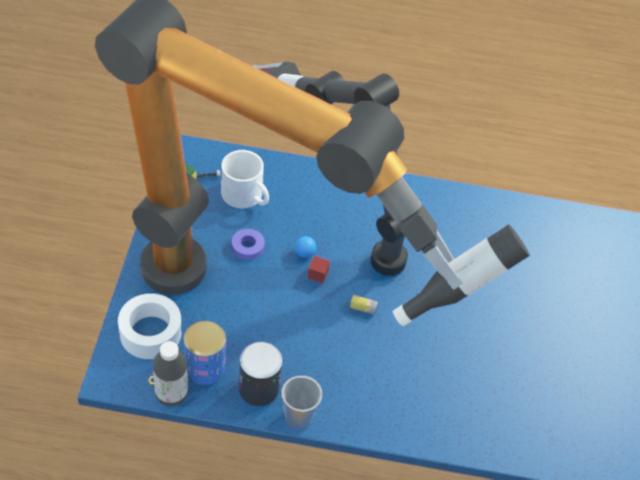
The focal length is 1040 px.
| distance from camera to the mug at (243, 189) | 213 cm |
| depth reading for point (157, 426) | 283 cm |
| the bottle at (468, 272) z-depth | 161 cm |
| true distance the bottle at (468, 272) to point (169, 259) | 64 cm |
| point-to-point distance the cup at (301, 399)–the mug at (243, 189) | 48 cm |
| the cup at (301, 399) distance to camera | 189 cm |
